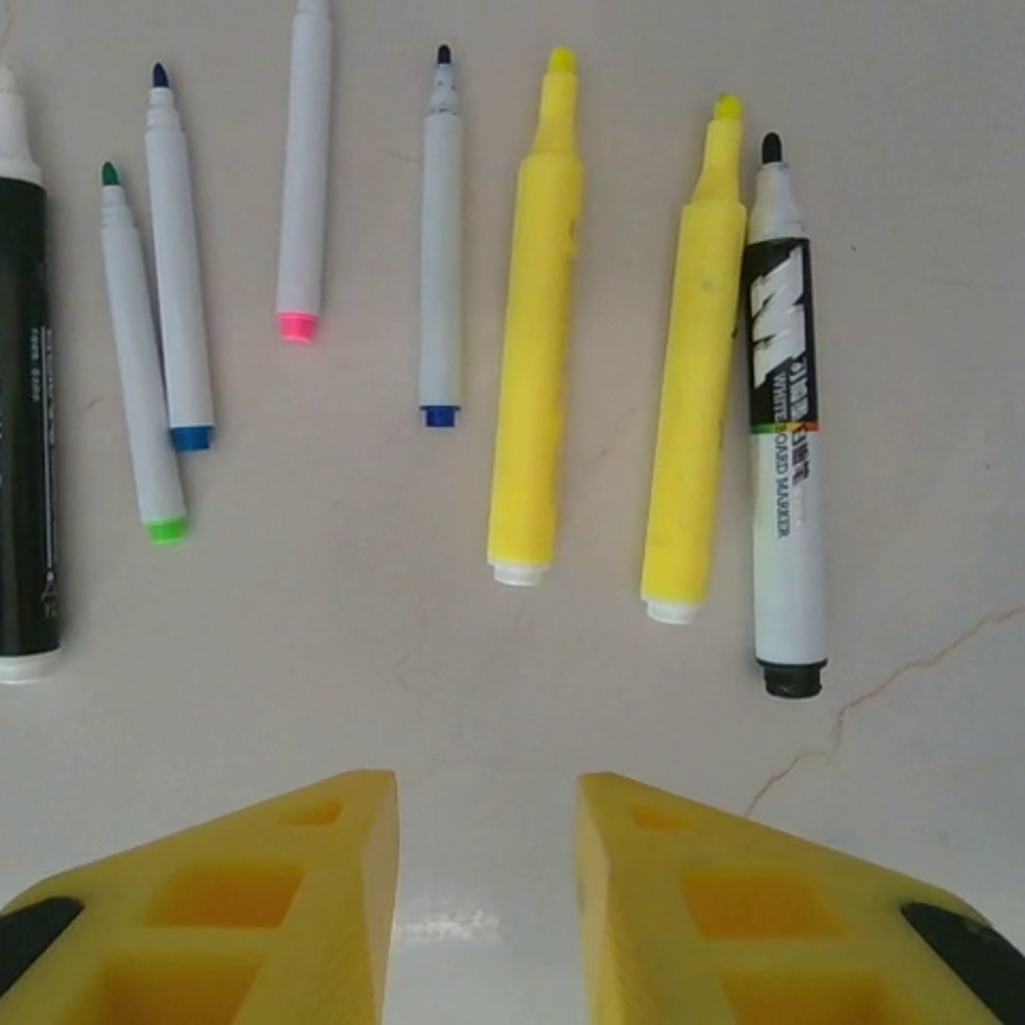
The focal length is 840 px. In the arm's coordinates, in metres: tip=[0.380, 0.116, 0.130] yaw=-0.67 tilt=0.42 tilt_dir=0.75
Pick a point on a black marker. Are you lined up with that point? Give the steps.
Black marker: pixel (13, 332)
Going straight down, the gripper lands at: (454, 626)
Offset right in the picture ≈ -0.098 m
Offset up in the picture ≈ 0.068 m
Picture right, in the arm's axes = (cos(yaw), sin(yaw)) = (cos(-0.67), sin(-0.67)) = (0.784, -0.621)
Picture up, in the arm's axes = (-sin(yaw), cos(yaw)) = (0.621, 0.784)
Move = offset right × picture right + offset up × picture up = -0.098 × (0.784, -0.621) + 0.068 × (0.621, 0.784) = (-0.035, 0.114) m
New position = tip + move = (0.380, 0.116) + (-0.035, 0.114) = (0.345, 0.230) m
Distance to move = √((-0.035)² + 0.114²) = 0.119 m
Lined up (within 0.02 m)? 0.119 ≥ 0.02, so no
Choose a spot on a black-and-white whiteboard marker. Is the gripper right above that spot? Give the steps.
Black-and-white whiteboard marker: pixel (791, 588)
Going straight down, the gripper lands at: (454, 626)
Offset right in the picture ≈ 0.079 m
Offset up in the picture ≈ 0.010 m
Picture right, in the arm's axes = (cos(yaw), sin(yaw)) = (cos(-0.67), sin(-0.67)) = (0.784, -0.621)
Picture up, in the arm's axes = (-sin(yaw), cos(yaw)) = (0.621, 0.784)
Move = offset right × picture right + offset up × picture up = 0.079 × (0.784, -0.621) + 0.010 × (0.621, 0.784) = (0.068, -0.041) m
New position = tip + move = (0.380, 0.116) + (0.068, -0.041) = (0.448, 0.075) m
Distance to move = √(0.068² + (-0.041)²) = 0.079 m
Lined up (within 0.02 m)? 0.079 ≥ 0.02, so no
